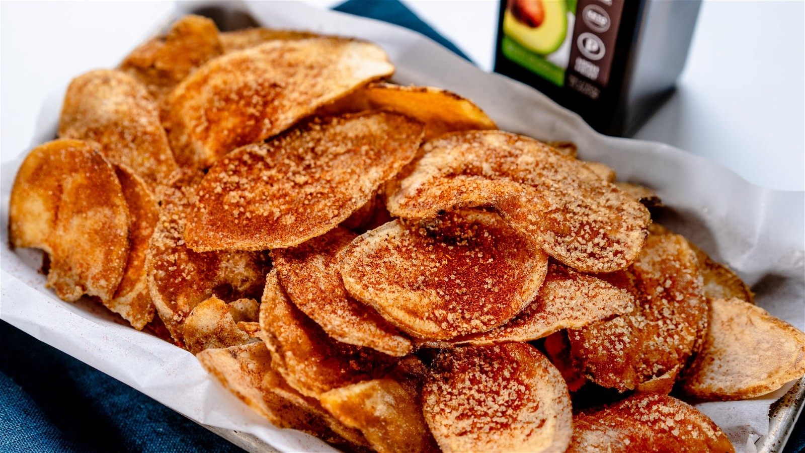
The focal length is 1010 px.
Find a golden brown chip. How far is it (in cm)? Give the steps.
Position in the image: (528, 196)
Edges: (417, 162), (644, 234)
Size in pixels = √((644 − 417)² + (234 − 162)²) = 238 px
Physical size ≈ 7.2 cm
Distance from the camera = focal length × physical size ÷ size in pixels = 1010 × 7.2 ÷ 238 = 30.6 cm
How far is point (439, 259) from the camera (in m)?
0.297
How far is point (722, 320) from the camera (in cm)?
30.6
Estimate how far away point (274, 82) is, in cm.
34.5
